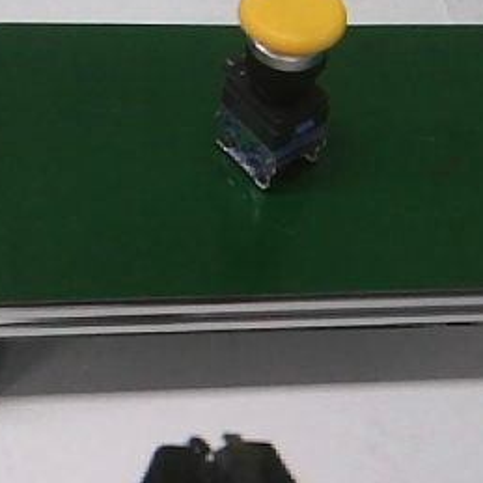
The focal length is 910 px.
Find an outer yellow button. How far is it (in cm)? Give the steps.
Pixel: (291, 13)
Edges: (239, 14), (345, 14)
Apparent size = 345 - 239 = 106 px
Actual size ≈ 3.7 cm
Distance from the camera = focal length · actual size / apparent size = 910 · 3.7 / 106 = 31.8 cm
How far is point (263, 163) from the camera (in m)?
0.36
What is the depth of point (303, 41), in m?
0.31
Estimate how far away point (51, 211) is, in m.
0.35
